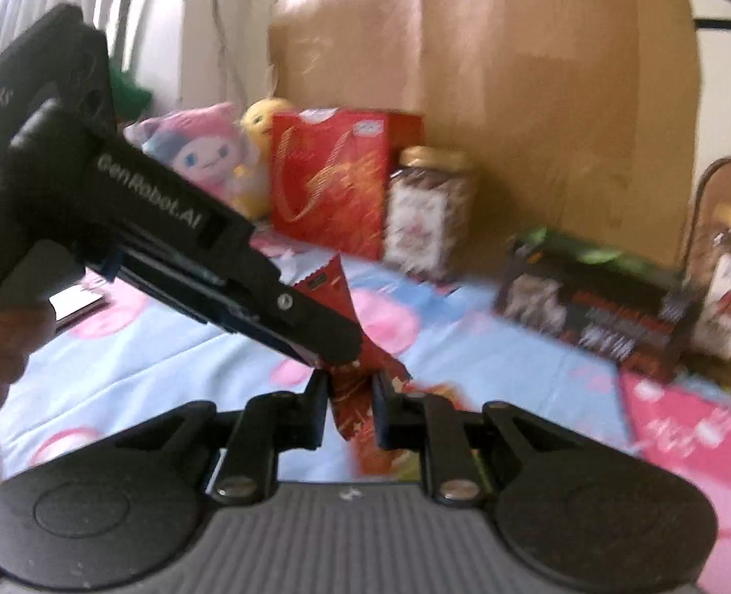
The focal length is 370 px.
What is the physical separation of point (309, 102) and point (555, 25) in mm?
447

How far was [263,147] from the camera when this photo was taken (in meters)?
0.538

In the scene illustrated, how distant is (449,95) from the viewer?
478 millimetres

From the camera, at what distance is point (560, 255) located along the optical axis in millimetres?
305

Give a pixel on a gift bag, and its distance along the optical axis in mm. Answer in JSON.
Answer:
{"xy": [330, 181], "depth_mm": 480}

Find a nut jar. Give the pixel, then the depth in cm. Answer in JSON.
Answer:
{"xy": [426, 211], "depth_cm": 40.8}

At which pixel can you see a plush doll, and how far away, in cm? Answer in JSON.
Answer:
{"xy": [200, 150], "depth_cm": 45.6}

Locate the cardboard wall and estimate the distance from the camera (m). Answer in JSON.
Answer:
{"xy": [535, 90], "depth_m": 0.403}

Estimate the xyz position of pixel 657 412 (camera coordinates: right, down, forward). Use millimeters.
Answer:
(225, 89, 215)

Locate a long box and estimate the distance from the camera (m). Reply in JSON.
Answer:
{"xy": [595, 308], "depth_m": 0.288}

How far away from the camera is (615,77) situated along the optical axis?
331 mm

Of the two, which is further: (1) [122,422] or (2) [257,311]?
(1) [122,422]

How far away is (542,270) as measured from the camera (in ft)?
1.045

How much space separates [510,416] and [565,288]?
0.877 feet

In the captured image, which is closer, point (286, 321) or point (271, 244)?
point (286, 321)

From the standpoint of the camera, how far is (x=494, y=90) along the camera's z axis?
1.434ft

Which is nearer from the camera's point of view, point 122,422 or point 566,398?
point 122,422

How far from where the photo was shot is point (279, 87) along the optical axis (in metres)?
0.648

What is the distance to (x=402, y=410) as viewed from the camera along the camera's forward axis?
0.315 feet

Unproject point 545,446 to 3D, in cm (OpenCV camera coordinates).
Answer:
(4.0, 3.3, 7.1)

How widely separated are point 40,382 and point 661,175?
2.173ft

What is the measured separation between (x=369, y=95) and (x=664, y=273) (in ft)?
1.636
